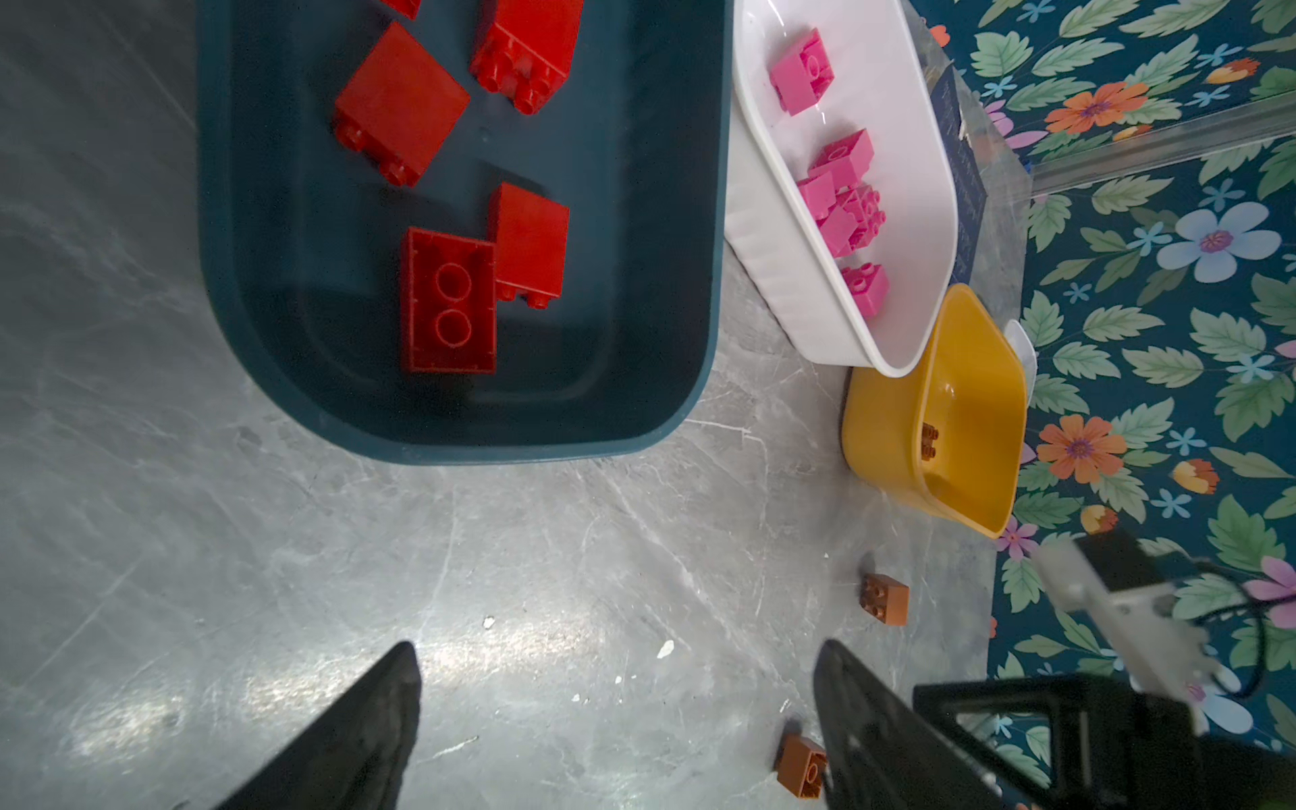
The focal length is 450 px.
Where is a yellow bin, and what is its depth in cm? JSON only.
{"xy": [960, 395], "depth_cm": 49.0}
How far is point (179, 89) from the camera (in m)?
0.143
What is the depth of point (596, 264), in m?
0.227
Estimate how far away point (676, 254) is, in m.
0.205
